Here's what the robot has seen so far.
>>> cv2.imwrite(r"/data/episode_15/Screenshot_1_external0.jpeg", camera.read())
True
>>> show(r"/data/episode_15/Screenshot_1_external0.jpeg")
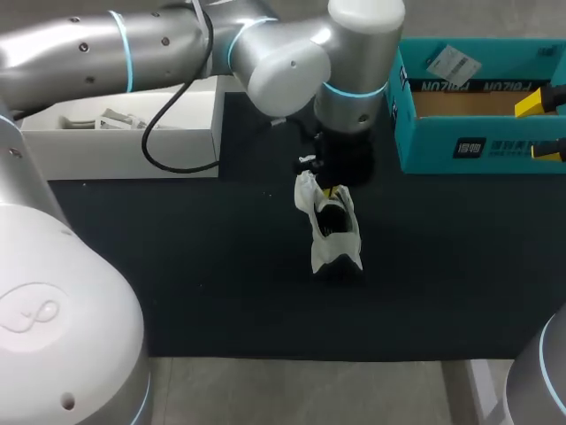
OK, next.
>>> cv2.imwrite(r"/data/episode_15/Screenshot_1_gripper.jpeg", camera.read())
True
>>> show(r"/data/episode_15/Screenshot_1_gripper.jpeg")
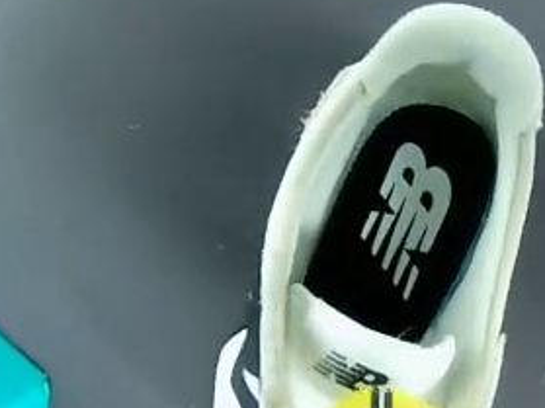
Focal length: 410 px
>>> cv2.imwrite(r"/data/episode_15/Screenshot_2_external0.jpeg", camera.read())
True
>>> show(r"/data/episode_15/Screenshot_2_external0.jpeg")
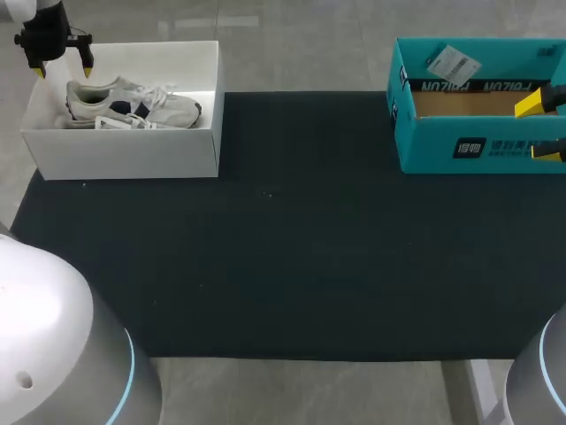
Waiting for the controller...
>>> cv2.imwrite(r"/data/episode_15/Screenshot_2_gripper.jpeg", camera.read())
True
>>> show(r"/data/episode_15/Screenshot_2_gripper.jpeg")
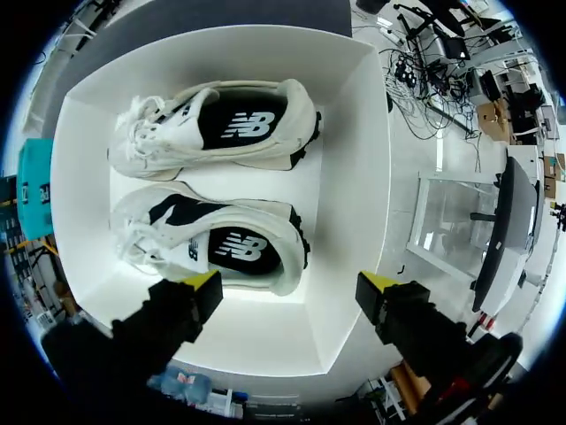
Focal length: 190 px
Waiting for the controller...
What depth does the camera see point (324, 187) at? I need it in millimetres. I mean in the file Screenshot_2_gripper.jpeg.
222 mm
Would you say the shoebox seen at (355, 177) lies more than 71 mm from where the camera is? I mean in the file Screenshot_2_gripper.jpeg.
yes
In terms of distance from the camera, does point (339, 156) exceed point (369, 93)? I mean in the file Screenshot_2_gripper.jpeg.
yes
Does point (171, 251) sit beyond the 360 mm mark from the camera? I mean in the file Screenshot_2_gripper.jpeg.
no
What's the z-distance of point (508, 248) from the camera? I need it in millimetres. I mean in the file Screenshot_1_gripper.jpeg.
113 mm
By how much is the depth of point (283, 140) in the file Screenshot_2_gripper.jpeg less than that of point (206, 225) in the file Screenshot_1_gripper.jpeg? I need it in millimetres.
82 mm
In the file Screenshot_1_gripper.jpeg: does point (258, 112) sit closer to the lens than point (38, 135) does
yes
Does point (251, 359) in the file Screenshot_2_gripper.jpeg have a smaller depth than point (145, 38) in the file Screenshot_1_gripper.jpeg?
yes
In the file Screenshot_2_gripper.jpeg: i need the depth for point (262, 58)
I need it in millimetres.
125 mm
